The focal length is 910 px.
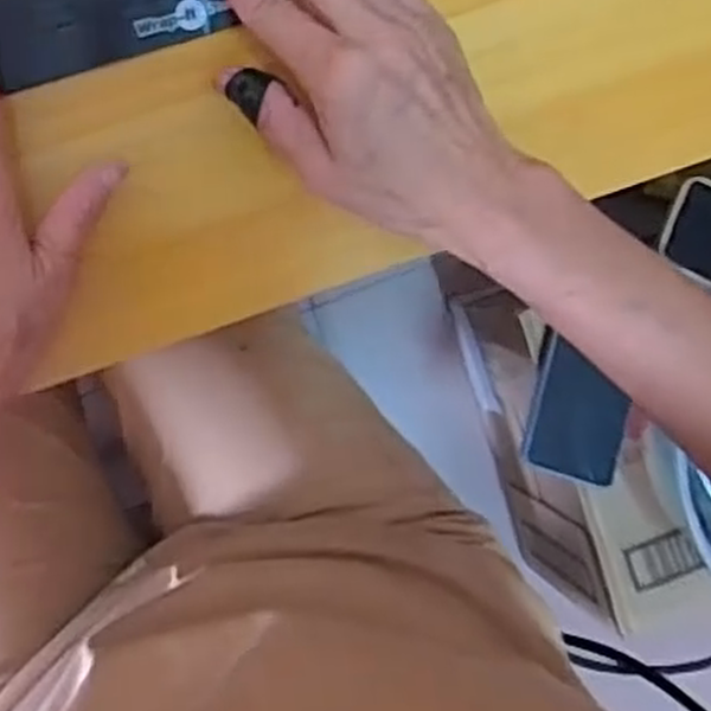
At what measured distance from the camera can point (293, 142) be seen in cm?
34.0

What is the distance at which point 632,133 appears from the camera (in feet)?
1.49

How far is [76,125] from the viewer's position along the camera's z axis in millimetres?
363

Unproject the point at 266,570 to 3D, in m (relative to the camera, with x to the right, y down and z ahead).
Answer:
(-0.042, 0.090, 0.426)

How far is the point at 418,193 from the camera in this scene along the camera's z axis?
0.34m

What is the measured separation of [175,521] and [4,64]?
263mm

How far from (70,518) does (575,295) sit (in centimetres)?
26.8

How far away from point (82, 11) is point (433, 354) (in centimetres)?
69.3

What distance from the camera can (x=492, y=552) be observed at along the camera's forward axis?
508mm

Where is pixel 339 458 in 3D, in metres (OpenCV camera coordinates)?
(-0.011, 0.047, 0.484)

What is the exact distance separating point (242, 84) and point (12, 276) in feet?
0.37

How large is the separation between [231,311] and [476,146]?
4.89 inches

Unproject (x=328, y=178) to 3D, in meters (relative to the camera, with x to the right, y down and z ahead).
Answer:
(-0.011, -0.069, 0.343)

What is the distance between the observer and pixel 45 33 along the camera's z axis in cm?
35.1

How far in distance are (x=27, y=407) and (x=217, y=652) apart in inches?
6.00

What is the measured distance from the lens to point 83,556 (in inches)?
18.28

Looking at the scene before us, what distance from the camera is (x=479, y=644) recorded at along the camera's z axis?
1.208 feet

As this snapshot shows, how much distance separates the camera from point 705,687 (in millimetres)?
744
